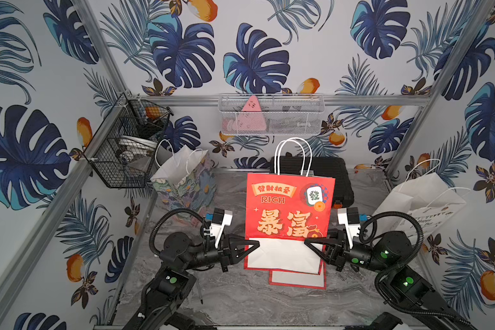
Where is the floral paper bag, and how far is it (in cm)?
(186, 175), 85.7 cm
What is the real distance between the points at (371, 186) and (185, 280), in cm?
97.8
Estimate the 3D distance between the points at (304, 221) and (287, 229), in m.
0.05
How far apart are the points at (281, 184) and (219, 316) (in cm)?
52.7
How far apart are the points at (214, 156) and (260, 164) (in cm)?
24.4
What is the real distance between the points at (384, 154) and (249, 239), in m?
0.93
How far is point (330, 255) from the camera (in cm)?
58.0
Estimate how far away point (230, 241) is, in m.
0.59
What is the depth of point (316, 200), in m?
0.58
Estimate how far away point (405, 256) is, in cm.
48.7
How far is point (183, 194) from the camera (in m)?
0.88
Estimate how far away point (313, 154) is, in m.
1.21
